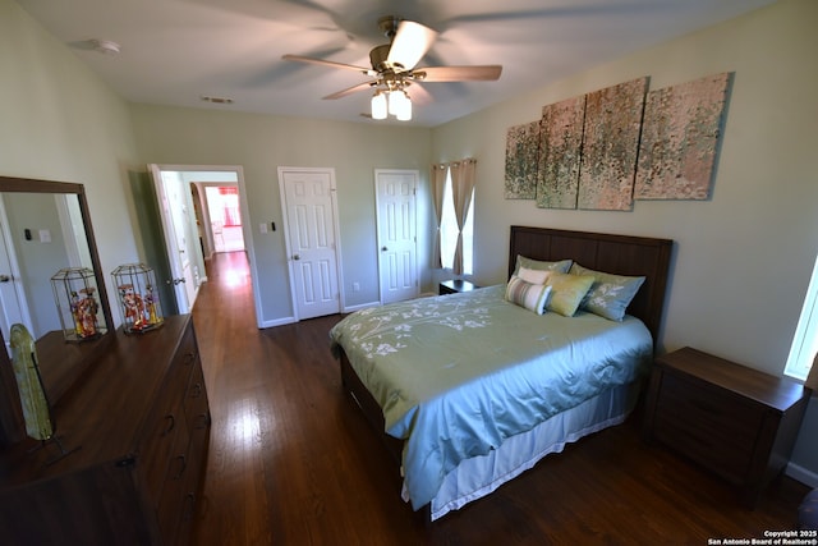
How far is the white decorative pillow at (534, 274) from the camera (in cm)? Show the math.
Edge pixels: (516, 274), (548, 278)
Real span ≈ 28.5 cm
Span in the image = sqrt((548 - 516)^2 + (278 - 274)^2) = 32 px
Focal length ≈ 320 px
Distance from the camera = focal length * real span / span in the image = 320 * 28.5 / 32 = 285.0 cm
